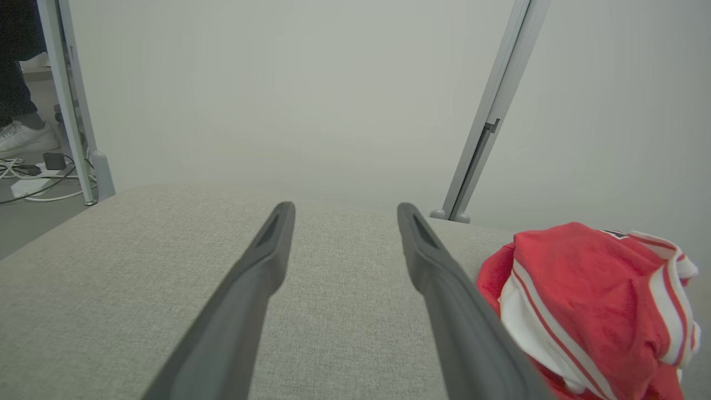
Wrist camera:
camera range to the spot at column 471, row 24:
0.568 metres
range to the spot at column 350, row 149:
0.703 metres
distance camera to the spot at column 203, row 29:
0.606 metres
depth to the spot at column 622, row 279:
0.187 metres
the spot at column 275, row 325 distance from lens:
0.226 metres
the spot at column 578, row 250/the spot at column 179, row 375 farther from lens:
the spot at column 578, row 250
Euclidean the spot at column 578, row 250–the spot at column 179, row 375:
0.284 metres
